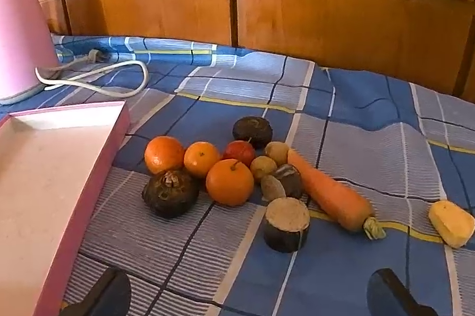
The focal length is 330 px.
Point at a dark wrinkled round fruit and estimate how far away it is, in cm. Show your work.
Location: (170, 192)
Opposite edges: (152, 211), (189, 174)
Size in the image = sqrt((189 - 152)^2 + (211 - 174)^2) = 52 px
Physical size ≈ 4.5 cm
Distance = focal length * physical size / size in the image = 330 * 4.5 / 52 = 28.6 cm
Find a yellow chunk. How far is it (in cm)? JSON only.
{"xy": [454, 223], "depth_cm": 23.9}
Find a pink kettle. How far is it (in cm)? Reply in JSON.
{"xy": [11, 43], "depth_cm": 40.4}
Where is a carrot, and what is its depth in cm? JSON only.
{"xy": [339, 201], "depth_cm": 26.1}
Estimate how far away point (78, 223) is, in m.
0.234
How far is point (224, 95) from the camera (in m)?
0.432
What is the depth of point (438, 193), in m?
0.286
